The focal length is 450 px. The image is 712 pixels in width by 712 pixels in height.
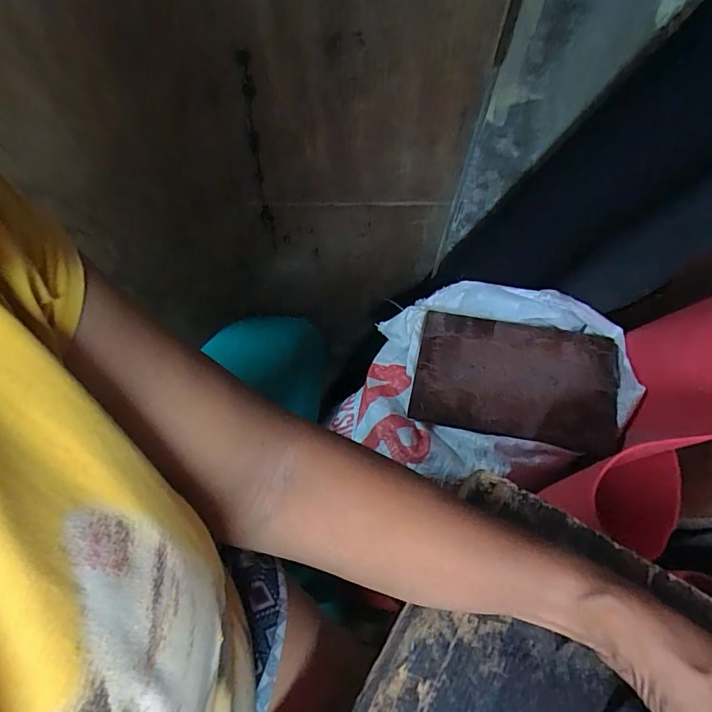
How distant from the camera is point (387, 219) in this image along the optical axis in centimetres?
84.8

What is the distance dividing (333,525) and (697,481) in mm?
445

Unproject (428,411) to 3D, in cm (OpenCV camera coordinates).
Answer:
(10.8, 8.2, 66.0)

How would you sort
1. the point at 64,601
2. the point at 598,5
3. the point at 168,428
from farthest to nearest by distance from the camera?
the point at 598,5, the point at 168,428, the point at 64,601

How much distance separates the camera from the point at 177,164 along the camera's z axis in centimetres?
75.8

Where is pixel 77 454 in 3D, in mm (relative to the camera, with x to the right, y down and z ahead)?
(-98, 35, 157)

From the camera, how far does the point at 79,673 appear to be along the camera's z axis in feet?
0.45

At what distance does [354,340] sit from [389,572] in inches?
36.74

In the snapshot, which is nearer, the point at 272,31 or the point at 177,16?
the point at 177,16

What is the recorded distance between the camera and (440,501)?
0.27 metres

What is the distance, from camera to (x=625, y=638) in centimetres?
23.1

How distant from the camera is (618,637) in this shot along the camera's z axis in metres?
0.23

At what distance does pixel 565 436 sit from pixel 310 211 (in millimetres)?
562

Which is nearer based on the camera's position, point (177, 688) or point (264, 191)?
point (177, 688)

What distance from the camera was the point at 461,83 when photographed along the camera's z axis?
651 millimetres

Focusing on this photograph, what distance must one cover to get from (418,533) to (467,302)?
55.4 centimetres

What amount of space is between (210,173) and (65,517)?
29.15 inches

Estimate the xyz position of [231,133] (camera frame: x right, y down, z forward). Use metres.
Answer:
(-0.193, -0.343, 0.688)

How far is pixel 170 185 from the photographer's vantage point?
801 mm

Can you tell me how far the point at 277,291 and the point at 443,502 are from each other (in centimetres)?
85.0

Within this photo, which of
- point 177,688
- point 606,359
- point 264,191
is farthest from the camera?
point 264,191

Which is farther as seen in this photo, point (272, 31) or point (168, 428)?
point (272, 31)

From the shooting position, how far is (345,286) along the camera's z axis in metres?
1.04
